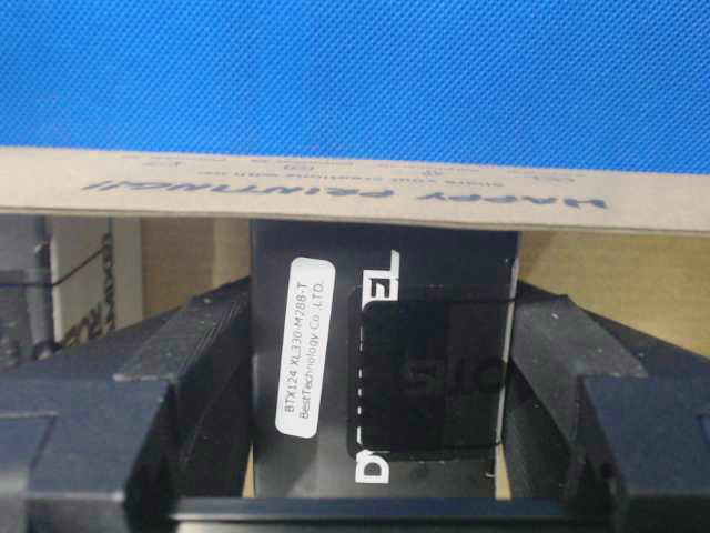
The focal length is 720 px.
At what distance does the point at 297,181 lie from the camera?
5.45 inches

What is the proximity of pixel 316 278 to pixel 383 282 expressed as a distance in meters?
0.01

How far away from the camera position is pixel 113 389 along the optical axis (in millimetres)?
88

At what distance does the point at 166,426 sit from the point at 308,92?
0.10 metres

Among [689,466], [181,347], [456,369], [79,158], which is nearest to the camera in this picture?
[689,466]

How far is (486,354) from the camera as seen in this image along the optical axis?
0.411 ft

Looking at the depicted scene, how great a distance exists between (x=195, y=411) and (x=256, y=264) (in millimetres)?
30

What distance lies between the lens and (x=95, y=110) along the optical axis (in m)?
0.17

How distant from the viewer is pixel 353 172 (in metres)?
0.15

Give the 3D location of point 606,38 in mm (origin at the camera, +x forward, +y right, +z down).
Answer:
(167, 59, -55)

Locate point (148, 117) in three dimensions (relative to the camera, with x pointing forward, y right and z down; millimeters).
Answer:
(171, -48, -38)

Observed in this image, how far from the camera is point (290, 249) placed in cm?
12.2

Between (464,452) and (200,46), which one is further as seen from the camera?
(200,46)

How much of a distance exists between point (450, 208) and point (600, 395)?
0.140 ft

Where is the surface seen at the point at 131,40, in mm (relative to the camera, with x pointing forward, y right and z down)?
(167, -51, -55)

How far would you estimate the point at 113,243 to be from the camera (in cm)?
15.7

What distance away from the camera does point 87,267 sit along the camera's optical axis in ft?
0.46

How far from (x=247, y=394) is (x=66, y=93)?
0.09 m

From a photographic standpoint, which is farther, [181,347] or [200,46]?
[200,46]

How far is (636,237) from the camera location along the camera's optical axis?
0.591 feet

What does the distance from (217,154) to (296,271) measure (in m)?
0.06

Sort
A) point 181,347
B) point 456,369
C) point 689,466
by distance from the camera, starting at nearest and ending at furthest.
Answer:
point 689,466 < point 181,347 < point 456,369

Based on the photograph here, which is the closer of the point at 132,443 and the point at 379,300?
the point at 132,443
